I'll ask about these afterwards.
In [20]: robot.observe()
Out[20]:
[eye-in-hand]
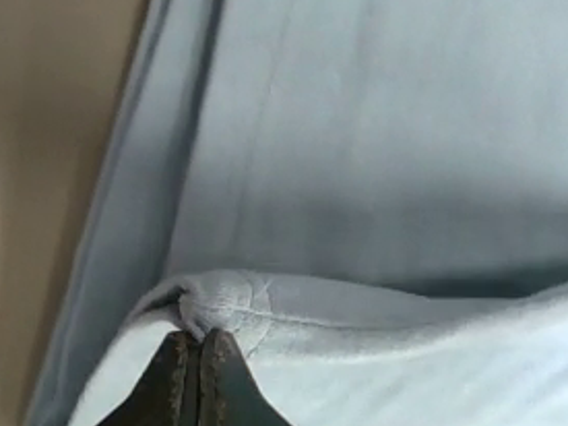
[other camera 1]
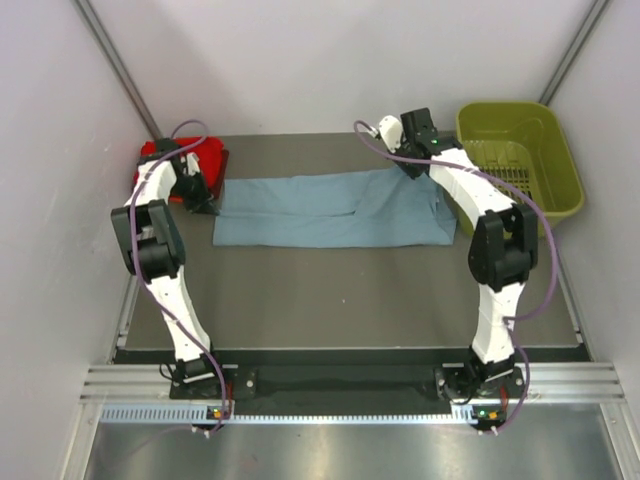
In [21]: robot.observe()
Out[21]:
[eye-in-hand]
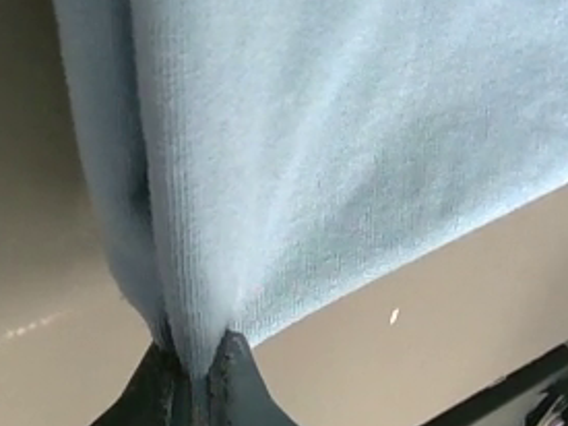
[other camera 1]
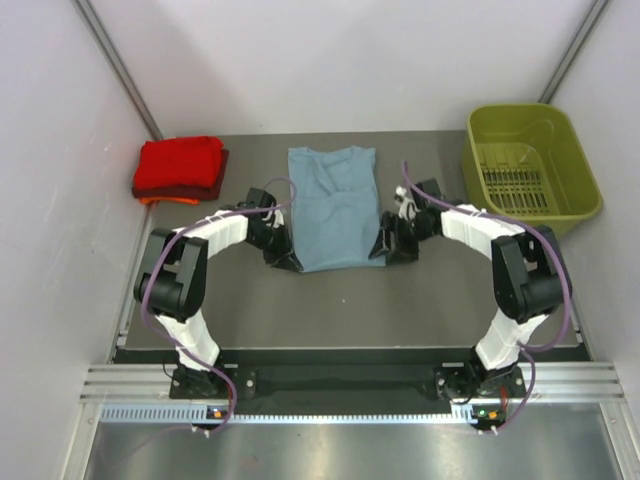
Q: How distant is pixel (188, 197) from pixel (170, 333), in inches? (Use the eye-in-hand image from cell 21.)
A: 1.0 inches
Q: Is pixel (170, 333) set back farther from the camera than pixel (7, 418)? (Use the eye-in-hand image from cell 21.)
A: no
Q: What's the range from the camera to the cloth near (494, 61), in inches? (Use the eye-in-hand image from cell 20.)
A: 8.2 inches
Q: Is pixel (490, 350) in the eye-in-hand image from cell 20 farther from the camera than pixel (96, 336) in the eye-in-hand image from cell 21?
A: yes
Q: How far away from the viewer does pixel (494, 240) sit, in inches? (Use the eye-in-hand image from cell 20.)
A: 9.7 inches
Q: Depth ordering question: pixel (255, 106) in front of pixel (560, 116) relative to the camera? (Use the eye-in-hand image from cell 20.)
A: yes
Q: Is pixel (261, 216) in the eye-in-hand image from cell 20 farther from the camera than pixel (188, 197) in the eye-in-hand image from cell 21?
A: yes
